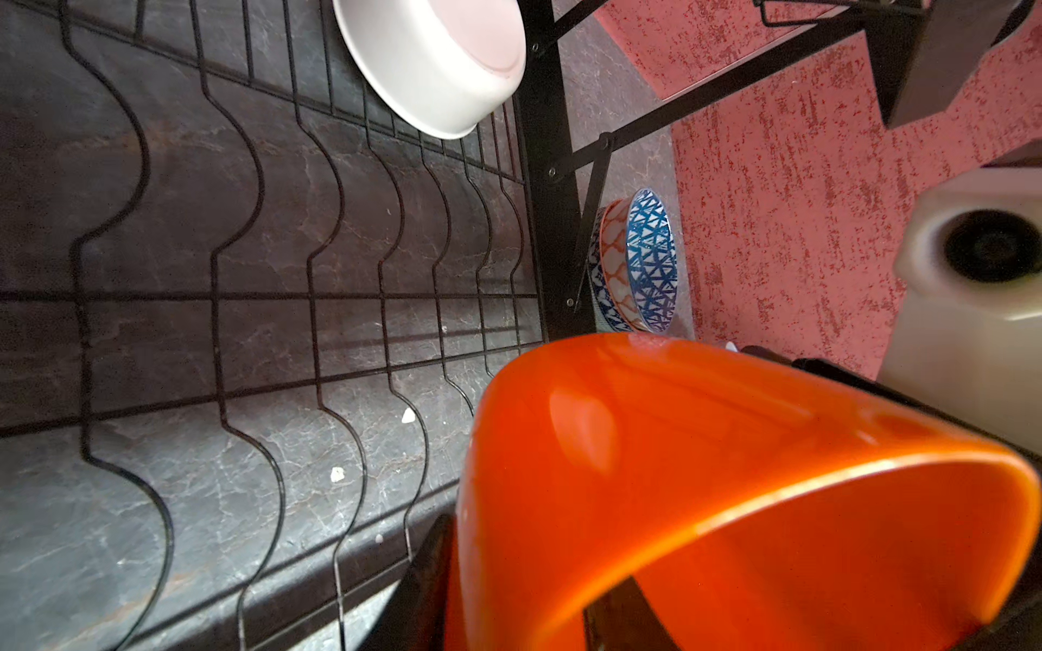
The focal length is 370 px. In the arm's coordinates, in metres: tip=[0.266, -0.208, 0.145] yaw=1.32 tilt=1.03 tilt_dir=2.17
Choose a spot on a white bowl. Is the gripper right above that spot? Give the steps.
White bowl: pixel (439, 52)
Spot straight below the gripper: (311, 479)
Offset right in the image ≈ 0.011 m
Offset up in the image ≈ 0.197 m
Image right, in the arm's axes = (cos(yaw), sin(yaw)) = (cos(1.32), sin(1.32)) = (0.248, 0.969)
Image up, in the arm's axes = (-sin(yaw), cos(yaw)) = (-0.969, 0.248)
Move = offset right · image right + offset up · image up = 0.011 · (0.248, 0.969) + 0.197 · (-0.969, 0.248) = (-0.188, 0.060) m
Target = tip + move = (0.266, -0.208) + (-0.188, 0.060) = (0.078, -0.148) m
Length of the move = √((-0.188)² + 0.060²) = 0.197 m
Lined up (within 0.02 m)? 0.197 ≥ 0.02, so no
